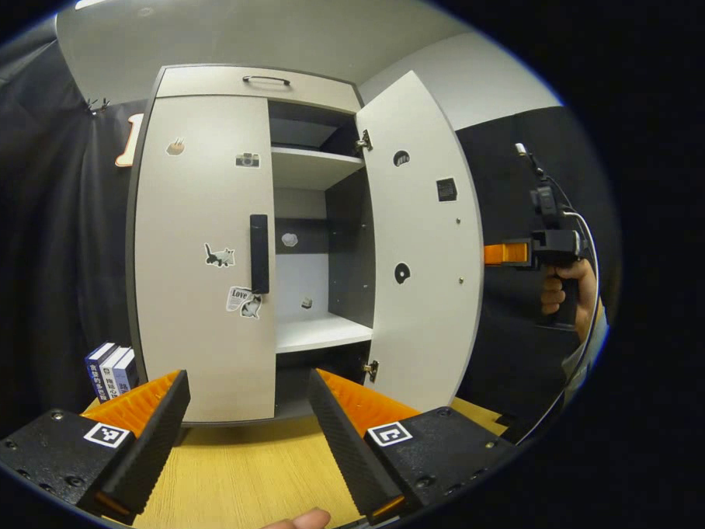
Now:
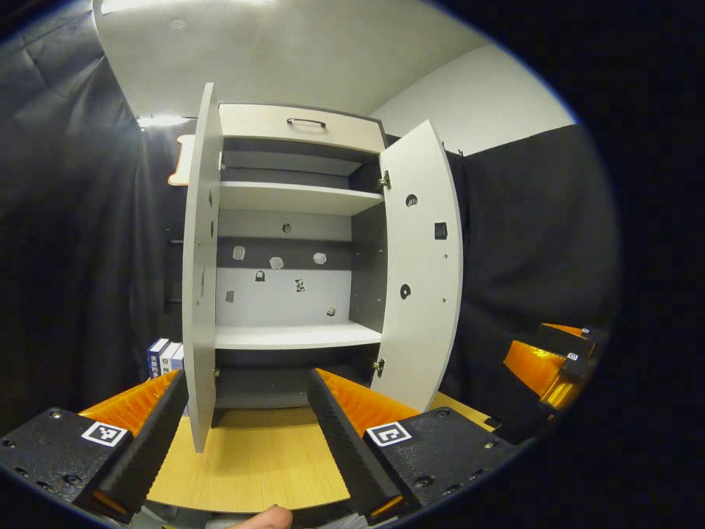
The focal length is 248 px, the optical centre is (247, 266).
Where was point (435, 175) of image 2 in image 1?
[430, 125]
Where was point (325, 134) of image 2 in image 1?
[289, 92]
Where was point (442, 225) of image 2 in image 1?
[447, 182]
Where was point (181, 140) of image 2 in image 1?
[132, 119]
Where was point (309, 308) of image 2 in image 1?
[280, 299]
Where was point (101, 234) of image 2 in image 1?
[40, 224]
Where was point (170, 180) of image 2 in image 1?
[117, 161]
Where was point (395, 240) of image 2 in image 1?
[383, 210]
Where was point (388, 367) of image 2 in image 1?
[382, 370]
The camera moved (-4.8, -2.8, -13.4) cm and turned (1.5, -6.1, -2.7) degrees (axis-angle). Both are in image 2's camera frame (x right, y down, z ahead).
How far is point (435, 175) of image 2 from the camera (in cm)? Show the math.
Same point in image 1: (430, 125)
Lens distortion: too large to triangulate
Depth ≈ 34.7 cm
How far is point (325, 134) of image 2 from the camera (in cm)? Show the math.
Same point in image 1: (289, 92)
Lens distortion: too large to triangulate
Depth ≈ 55.6 cm
